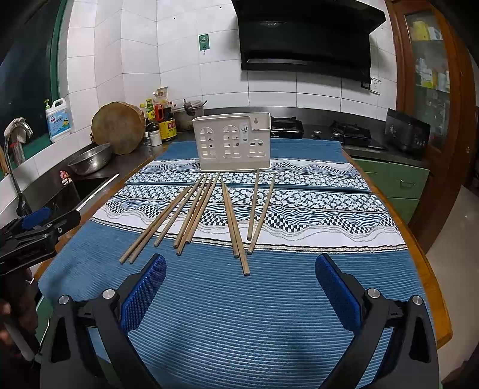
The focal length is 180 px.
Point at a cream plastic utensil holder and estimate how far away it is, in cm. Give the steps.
Location: (230, 141)
Endpoints: (196, 143), (270, 140)
Size in pixels = sqrt((270 - 196)^2 + (143 - 140)^2) = 74 px
Real size ≈ 18.8 cm
Depth = focal length * real size / size in pixels = 180 * 18.8 / 74 = 45.7 cm
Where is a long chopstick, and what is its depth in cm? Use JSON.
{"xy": [268, 197], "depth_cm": 35.8}
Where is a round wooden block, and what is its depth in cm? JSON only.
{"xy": [117, 123], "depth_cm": 74.5}
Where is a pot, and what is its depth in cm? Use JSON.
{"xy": [192, 109], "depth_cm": 90.7}
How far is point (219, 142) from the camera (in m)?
0.44
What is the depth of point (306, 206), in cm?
33.4
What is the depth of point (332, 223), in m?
0.29
